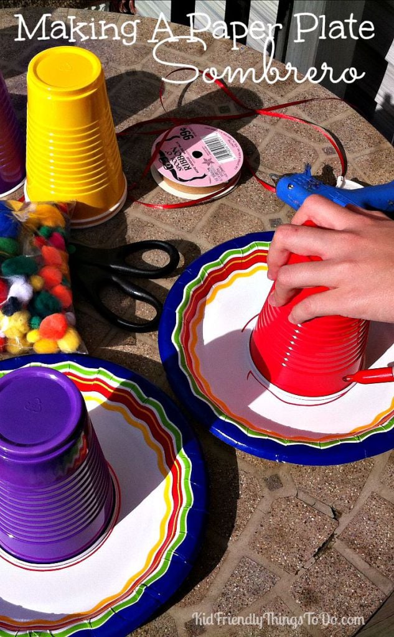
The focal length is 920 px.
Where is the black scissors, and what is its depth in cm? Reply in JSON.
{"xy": [119, 276], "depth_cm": 70.4}
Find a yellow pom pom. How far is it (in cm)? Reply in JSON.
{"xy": [45, 216], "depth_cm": 69.9}
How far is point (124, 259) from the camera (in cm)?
72.1
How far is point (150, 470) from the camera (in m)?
0.61
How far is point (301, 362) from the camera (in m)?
0.64
